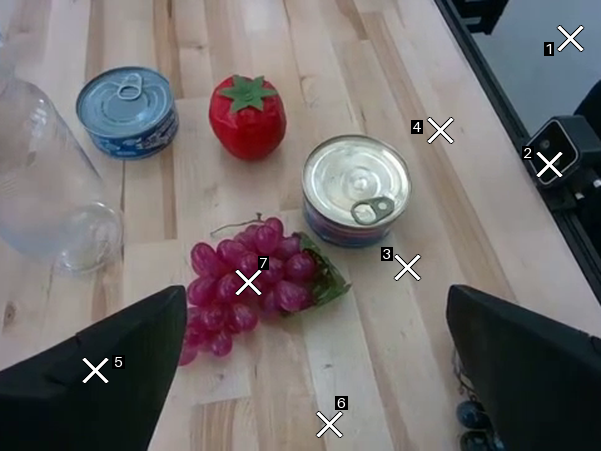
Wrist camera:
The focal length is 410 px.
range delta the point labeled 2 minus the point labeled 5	0.288 m
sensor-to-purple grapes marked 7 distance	0.272 m
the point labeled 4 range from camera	0.396 m
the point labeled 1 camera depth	1.789 m
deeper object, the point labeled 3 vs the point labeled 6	the point labeled 3
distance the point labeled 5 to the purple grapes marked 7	0.210 m
